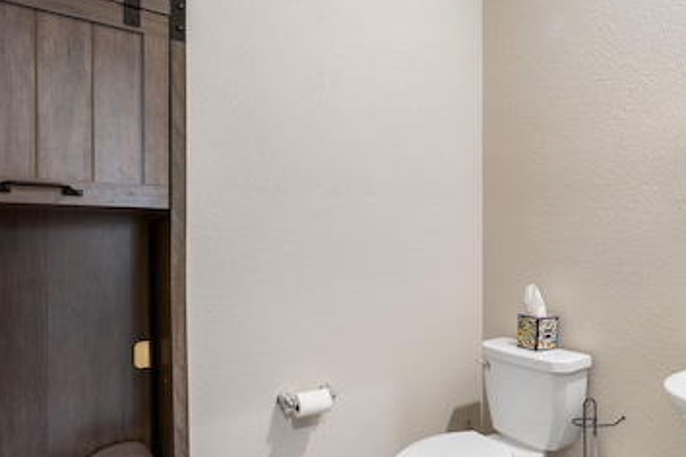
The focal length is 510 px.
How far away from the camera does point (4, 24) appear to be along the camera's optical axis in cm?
118

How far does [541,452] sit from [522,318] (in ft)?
1.67

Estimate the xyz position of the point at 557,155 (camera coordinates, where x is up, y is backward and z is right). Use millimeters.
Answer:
(296, -1975, 881)

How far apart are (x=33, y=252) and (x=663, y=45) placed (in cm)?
204

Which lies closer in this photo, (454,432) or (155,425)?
(155,425)

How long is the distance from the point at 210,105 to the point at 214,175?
22 centimetres

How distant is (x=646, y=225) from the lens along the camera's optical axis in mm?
1646

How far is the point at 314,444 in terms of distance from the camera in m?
1.90

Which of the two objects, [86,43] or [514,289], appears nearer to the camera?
[86,43]

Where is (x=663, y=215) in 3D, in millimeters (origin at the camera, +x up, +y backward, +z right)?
(44, -1593, 1103)

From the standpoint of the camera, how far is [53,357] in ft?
4.97

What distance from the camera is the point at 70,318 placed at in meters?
1.54

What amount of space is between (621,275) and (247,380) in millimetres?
1380

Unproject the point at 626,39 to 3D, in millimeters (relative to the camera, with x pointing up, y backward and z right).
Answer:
(685, -1730, 1033)

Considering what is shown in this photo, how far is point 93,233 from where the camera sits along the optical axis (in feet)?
5.19

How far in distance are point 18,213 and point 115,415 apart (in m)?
0.62

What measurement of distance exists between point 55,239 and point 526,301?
1.60 m

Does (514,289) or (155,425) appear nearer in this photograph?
(155,425)

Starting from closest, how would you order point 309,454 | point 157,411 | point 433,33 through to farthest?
point 157,411
point 309,454
point 433,33

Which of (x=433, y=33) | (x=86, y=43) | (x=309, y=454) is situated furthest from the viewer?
(x=433, y=33)

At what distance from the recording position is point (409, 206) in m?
2.14

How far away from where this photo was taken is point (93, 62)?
1.25 m

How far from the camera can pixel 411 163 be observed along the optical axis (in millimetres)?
2148
